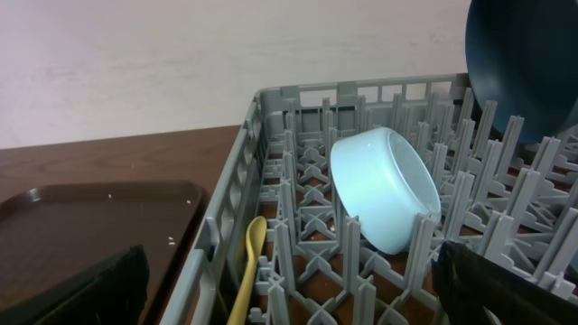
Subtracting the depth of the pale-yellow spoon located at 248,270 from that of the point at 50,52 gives 270 millimeters.
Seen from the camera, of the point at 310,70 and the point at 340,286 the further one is the point at 310,70.
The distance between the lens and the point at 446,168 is 396 millimeters.
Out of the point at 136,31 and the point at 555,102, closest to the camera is the point at 555,102.
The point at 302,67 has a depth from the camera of 565 millimeters.
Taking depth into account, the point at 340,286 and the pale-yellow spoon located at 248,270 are 84 millimeters apart.
